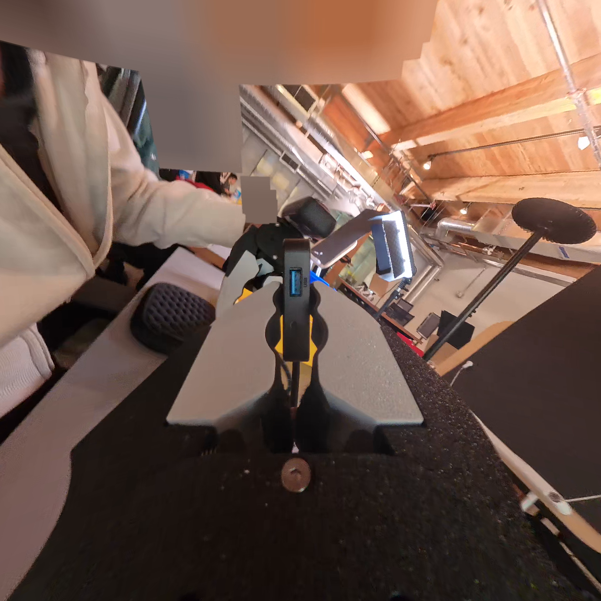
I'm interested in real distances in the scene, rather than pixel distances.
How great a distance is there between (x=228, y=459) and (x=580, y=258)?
13.820 feet

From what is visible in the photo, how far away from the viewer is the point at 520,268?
447.0 cm

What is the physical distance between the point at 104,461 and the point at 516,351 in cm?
65.9

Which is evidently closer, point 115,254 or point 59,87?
point 59,87

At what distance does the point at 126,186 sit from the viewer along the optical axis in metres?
0.33

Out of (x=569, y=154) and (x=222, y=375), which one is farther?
(x=569, y=154)

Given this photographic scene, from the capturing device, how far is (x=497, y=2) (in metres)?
2.07

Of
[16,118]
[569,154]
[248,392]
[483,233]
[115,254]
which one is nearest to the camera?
[248,392]

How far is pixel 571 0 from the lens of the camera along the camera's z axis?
180.0 centimetres

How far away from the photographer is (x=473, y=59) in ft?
8.48

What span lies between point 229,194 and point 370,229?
7.769ft

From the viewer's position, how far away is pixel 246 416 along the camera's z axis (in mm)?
67

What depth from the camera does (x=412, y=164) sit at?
191.23 inches

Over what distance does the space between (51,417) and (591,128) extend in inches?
128.05

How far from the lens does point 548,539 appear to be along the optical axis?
137.3cm

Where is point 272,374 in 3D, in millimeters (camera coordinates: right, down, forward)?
(-8, 22, 75)

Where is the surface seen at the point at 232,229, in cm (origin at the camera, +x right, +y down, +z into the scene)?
(-10.3, -10.6, 38.0)
